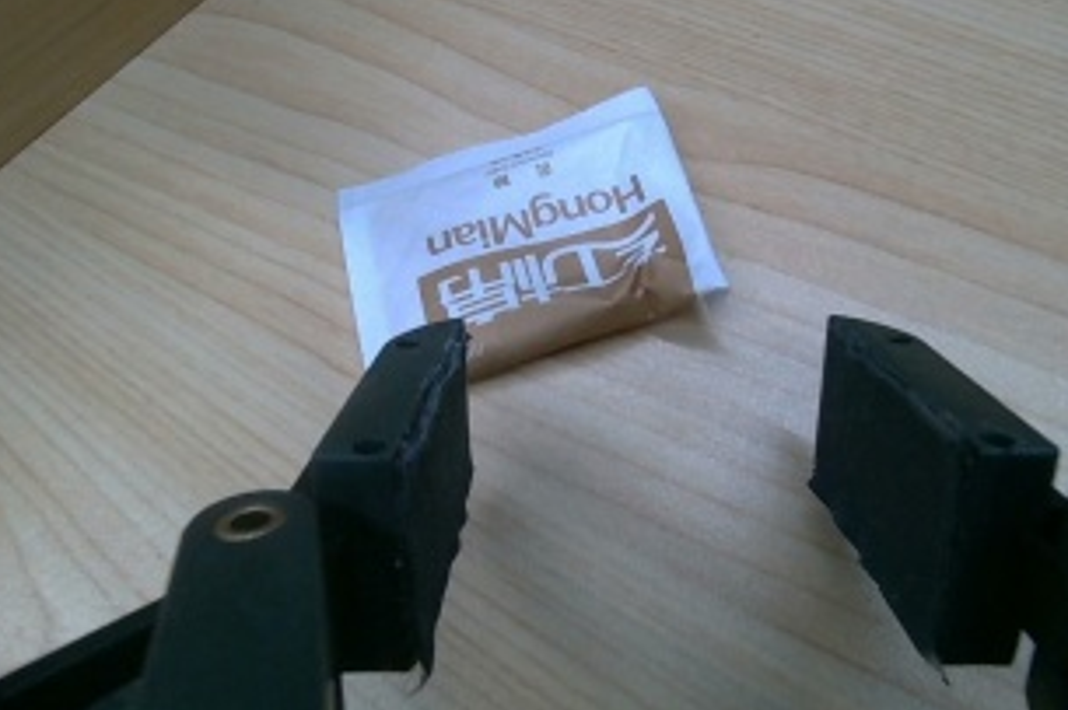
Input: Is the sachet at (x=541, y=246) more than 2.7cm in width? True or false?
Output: true
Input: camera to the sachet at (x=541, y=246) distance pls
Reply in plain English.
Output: The sachet at (x=541, y=246) is at a depth of 5.0in.
